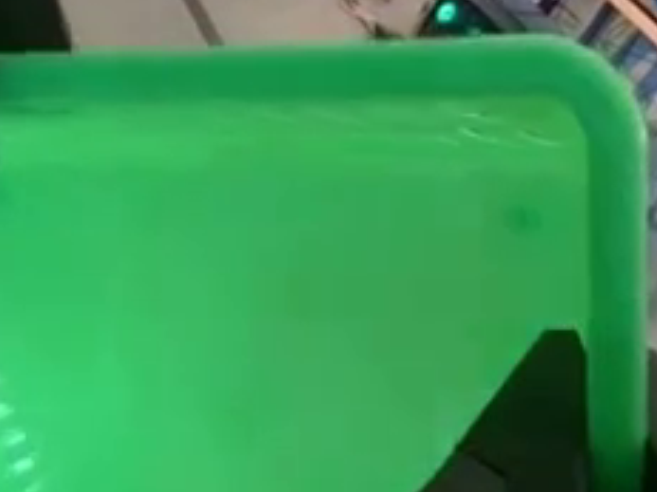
Prompt: the depth at the spot at <621, 172>?
Response: About 2.9 inches

Prompt: Seen from the camera, which is farther off, the spot at <473, 447> or the spot at <598, 27>?
Response: The spot at <598, 27>

Prompt: Taking 10 inches as the threshold, is the spot at <223, 371> beyond it from the camera?
Response: No

Prompt: Which would the camera see as farther away: the spot at <348, 348> or the spot at <578, 379>?
Response: The spot at <348, 348>

Prompt: the depth at the spot at <612, 405>?
Response: About 3.0 inches

